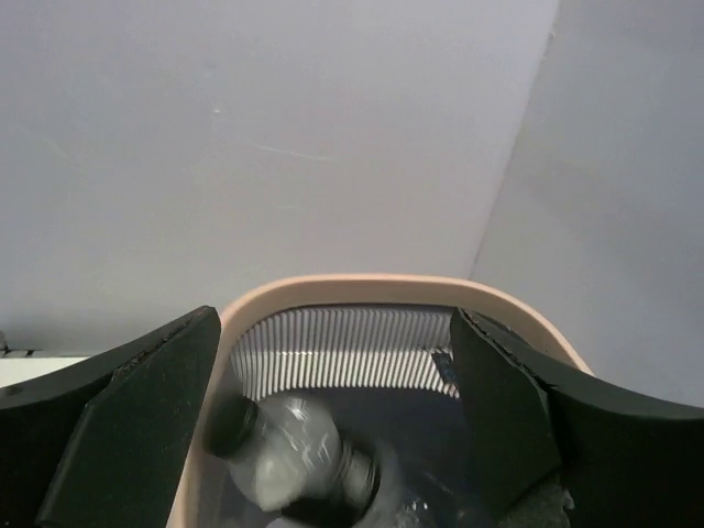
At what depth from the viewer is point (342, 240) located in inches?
26.27

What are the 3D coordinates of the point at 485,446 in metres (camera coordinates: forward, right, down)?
(0.114, 0.035, 0.047)

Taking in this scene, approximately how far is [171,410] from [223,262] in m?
0.56

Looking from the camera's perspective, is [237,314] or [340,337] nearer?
[237,314]

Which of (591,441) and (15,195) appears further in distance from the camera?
(15,195)

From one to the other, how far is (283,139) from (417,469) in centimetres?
42.6

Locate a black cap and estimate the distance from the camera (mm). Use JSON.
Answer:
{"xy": [231, 426], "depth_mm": 257}

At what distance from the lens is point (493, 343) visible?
0.11m

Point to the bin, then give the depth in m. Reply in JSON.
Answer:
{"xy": [374, 288], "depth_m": 0.353}

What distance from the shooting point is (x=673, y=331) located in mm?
380

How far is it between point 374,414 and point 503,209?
1.308 ft

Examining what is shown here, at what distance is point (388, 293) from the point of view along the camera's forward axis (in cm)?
35.6

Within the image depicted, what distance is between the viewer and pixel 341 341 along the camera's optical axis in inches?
14.60

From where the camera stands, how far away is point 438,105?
0.58 metres

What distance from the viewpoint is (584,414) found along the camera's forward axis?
67mm

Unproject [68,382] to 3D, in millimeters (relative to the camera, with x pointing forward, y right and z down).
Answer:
(82, -55, 22)

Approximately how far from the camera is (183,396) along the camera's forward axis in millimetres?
120

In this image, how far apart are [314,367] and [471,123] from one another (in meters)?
0.42

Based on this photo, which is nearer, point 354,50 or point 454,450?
point 454,450
